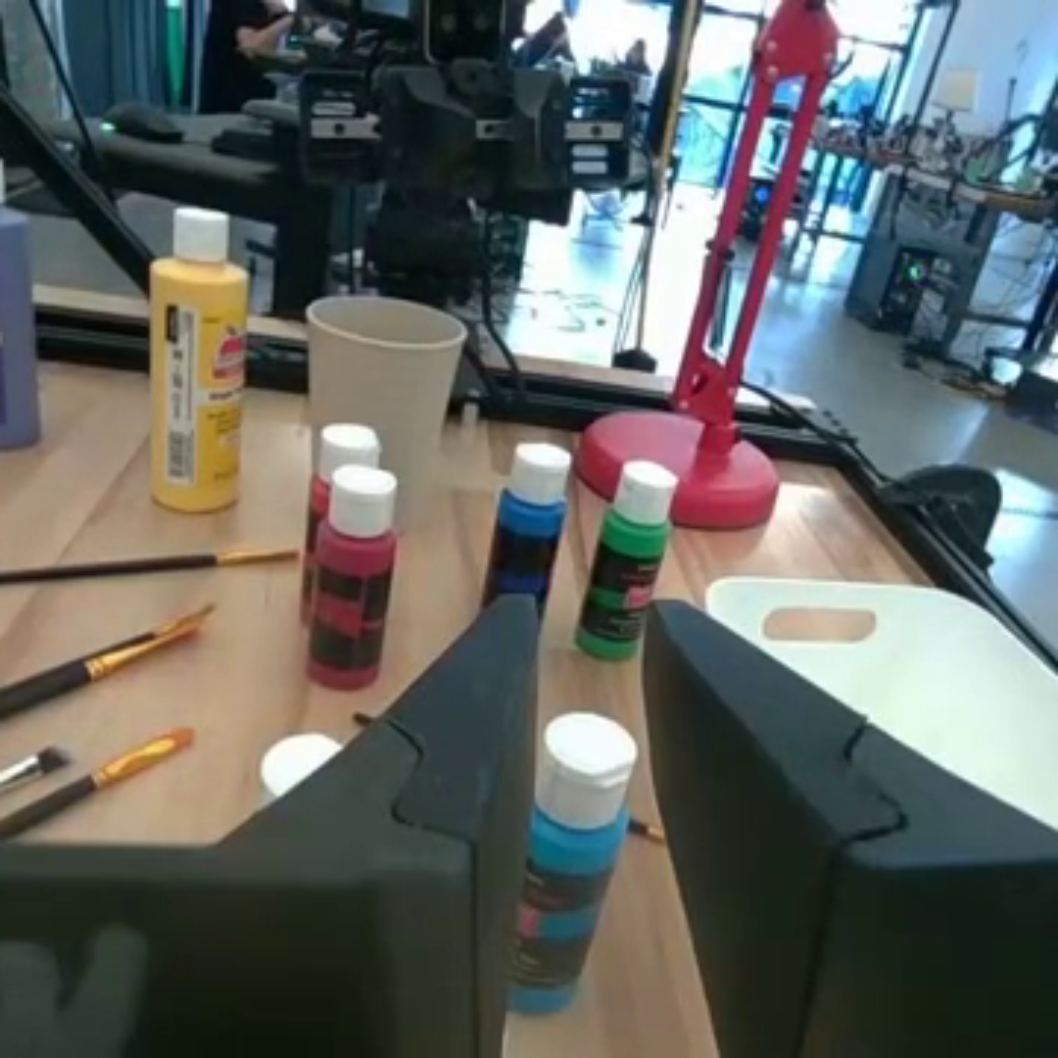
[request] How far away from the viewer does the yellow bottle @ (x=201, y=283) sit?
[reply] 481mm.
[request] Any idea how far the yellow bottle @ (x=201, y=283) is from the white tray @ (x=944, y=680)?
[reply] 406mm.
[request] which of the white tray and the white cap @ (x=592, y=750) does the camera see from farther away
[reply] The white tray.
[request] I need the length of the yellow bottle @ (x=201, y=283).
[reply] 163mm.
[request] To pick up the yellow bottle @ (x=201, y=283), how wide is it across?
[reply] 45mm.
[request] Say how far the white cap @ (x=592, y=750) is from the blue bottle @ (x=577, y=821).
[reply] 20mm.
